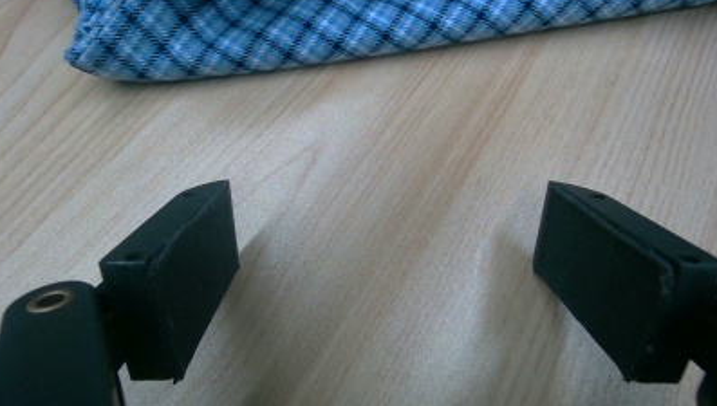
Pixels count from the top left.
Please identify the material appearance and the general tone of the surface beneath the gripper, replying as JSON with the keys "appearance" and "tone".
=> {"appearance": "wood grain", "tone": "light"}
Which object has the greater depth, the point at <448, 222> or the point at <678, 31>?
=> I'd go with the point at <678, 31>.
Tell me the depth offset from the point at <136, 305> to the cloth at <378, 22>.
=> The cloth at <378, 22> is farther by 8.9 cm.
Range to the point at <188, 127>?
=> Approximately 14.5 cm.
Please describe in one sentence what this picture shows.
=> The picture shows two dark gripper fingers held apart above a pale wood-grain surface, with a blue checked cloth lying at the top of the view.
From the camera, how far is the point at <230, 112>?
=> It's 14.7 cm away.
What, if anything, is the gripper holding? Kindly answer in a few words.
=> Nothing; the gripper is empty.
